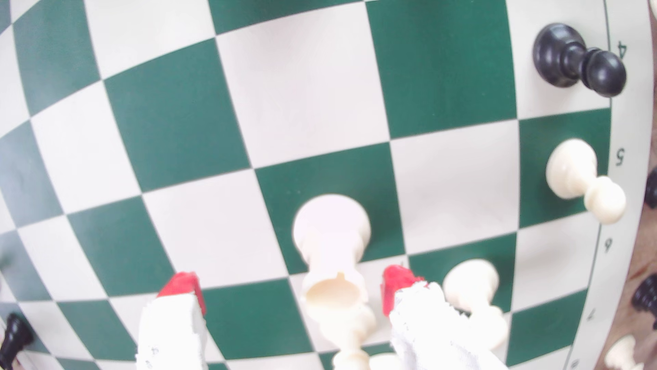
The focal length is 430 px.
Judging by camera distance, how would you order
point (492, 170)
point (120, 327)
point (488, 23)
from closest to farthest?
point (488, 23)
point (492, 170)
point (120, 327)

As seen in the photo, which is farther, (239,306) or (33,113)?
(239,306)

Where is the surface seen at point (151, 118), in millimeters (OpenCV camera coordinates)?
(-53, -21, 104)

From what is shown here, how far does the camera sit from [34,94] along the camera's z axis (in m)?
0.095

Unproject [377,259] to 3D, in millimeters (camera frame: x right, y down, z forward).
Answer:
(10, 20, 129)

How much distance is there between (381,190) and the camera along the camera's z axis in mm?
118

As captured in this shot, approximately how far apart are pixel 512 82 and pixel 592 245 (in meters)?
0.075

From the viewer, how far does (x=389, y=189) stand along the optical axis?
0.118 metres

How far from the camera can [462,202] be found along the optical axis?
121mm

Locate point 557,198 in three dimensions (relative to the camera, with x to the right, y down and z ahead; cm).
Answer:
(6.9, 0.1, 12.2)

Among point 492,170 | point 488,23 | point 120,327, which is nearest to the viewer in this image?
point 488,23

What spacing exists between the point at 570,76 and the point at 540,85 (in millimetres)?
12

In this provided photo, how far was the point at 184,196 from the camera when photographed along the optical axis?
11.6 cm

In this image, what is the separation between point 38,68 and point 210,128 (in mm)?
68

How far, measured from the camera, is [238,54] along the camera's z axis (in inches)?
3.82

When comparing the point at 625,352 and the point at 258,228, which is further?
the point at 625,352

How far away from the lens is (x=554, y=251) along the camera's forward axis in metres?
0.132

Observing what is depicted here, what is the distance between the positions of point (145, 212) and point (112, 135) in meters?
0.027

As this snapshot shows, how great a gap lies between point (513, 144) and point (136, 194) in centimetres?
11.3

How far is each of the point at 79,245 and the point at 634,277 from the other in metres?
0.231

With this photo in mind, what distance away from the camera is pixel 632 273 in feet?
0.470

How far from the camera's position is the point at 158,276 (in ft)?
0.426

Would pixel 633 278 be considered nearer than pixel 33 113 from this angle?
No
